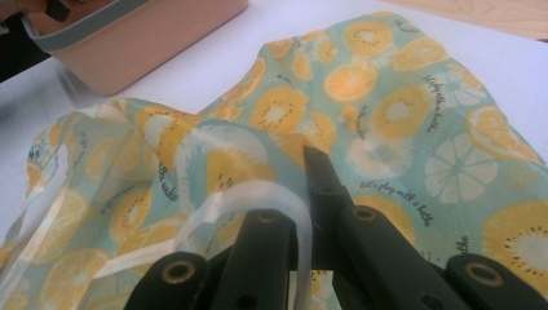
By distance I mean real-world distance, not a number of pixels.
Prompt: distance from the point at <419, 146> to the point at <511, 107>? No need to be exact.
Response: approx. 95 mm

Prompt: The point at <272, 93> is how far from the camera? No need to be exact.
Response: approx. 260 mm

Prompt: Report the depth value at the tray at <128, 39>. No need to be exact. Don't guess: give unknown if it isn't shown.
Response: approx. 318 mm

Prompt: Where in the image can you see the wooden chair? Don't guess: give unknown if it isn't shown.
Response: unknown

